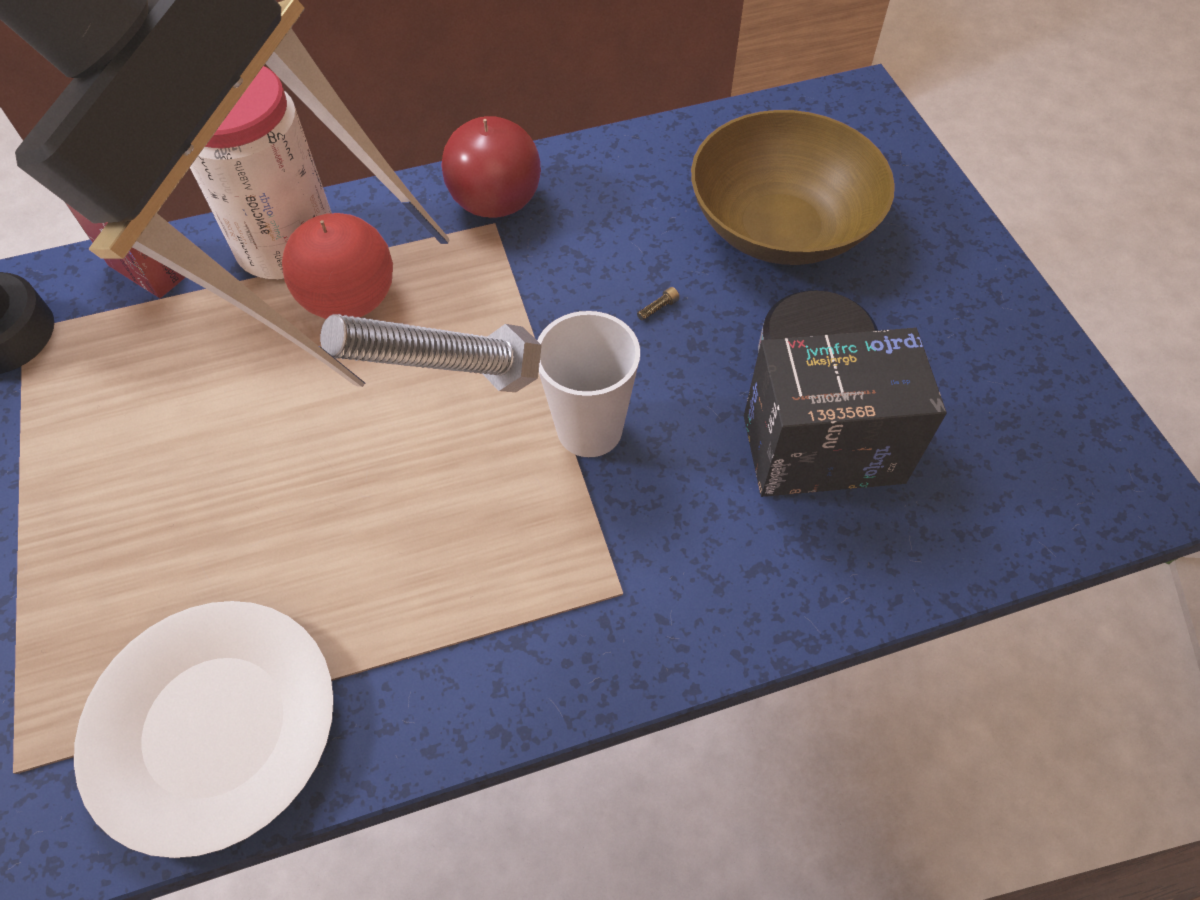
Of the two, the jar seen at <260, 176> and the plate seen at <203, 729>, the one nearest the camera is the plate.
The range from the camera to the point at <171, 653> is 0.566 m.
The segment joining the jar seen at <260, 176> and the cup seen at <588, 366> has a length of 0.268 m.
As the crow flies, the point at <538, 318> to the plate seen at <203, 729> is 0.372 m.
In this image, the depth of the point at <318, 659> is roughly 0.558 m.
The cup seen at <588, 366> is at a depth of 0.638 m.
